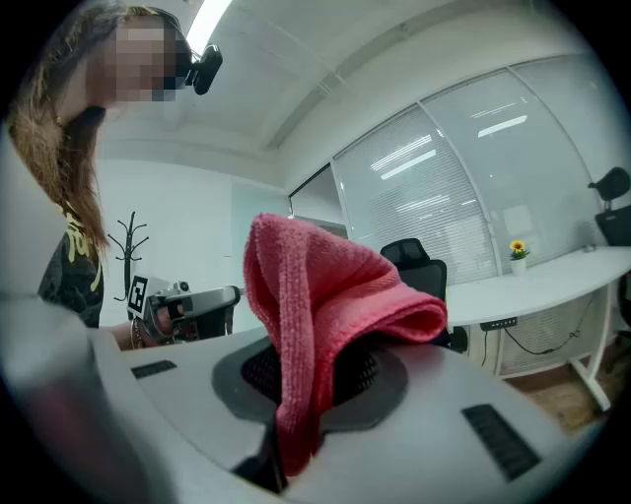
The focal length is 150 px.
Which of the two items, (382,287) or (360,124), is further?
(360,124)

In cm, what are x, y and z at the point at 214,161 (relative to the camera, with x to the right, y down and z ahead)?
(-141.6, -120.5, 166.2)

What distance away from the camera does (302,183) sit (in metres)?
2.009

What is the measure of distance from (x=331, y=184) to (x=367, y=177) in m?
0.567

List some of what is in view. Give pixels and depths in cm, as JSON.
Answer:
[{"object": "pink cloth", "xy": [315, 285], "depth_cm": 7.5}]

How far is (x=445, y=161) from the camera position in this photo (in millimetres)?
817

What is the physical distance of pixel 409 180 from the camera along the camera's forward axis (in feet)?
3.414

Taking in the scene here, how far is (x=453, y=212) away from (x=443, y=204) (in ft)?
0.303

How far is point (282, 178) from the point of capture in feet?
7.678

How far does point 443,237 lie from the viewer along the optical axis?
2.872 ft

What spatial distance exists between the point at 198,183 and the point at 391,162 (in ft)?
6.972

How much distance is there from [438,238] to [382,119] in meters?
1.250

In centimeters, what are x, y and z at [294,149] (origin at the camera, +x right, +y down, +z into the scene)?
(-35.7, -161.1, 214.0)

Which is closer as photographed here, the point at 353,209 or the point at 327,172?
the point at 353,209

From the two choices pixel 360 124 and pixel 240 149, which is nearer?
pixel 360 124

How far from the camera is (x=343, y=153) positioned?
1.506 metres

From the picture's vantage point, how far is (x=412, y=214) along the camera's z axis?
103.8 cm

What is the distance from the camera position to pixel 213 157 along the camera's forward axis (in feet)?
5.473
